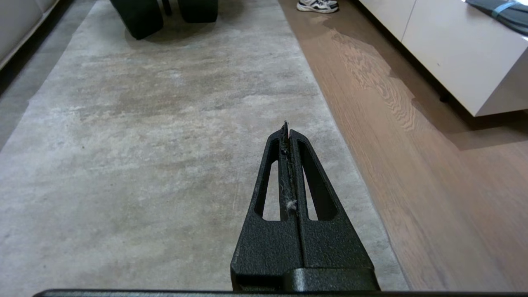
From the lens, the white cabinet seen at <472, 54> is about 94 cm away.
